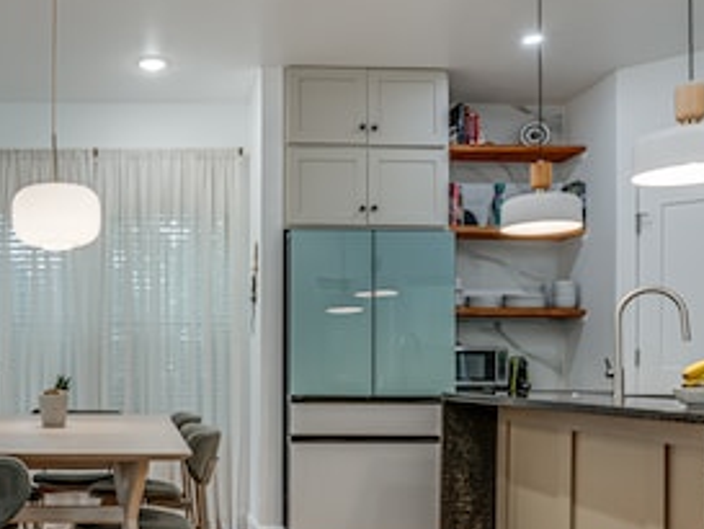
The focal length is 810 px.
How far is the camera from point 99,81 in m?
4.83

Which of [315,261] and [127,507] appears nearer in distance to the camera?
[127,507]

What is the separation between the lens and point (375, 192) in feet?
16.1

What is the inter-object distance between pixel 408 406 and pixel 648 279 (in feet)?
4.80

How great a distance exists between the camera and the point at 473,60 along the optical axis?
4.93 metres

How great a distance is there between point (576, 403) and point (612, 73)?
9.64ft

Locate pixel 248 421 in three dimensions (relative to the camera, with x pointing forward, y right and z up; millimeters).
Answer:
(5109, -662, -1007)

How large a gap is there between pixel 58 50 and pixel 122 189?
1.05m

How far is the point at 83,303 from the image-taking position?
16.3 ft

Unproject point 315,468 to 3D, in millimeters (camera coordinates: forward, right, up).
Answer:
(4543, -209, -1151)

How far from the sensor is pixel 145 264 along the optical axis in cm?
508

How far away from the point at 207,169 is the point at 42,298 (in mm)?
1342

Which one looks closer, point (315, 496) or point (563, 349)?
point (315, 496)

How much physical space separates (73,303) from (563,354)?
313 cm

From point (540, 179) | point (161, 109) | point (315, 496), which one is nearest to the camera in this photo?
point (540, 179)

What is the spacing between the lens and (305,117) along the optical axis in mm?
4857

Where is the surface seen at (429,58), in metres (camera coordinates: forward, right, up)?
(4.87, 0.38, 1.12)

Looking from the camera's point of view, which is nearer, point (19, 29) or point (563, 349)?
point (19, 29)

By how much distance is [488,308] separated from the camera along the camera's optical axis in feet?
17.2

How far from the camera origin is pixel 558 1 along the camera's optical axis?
13.8 feet

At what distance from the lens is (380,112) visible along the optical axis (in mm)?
4968

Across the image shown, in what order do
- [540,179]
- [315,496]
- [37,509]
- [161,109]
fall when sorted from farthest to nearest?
[161,109] → [315,496] → [540,179] → [37,509]

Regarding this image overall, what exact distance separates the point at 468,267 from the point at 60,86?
278cm
